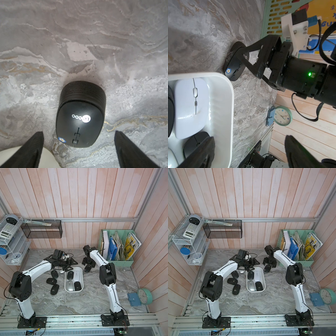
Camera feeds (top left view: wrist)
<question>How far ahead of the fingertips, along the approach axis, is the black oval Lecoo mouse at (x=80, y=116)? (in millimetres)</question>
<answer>Around 14 millimetres to go.</answer>
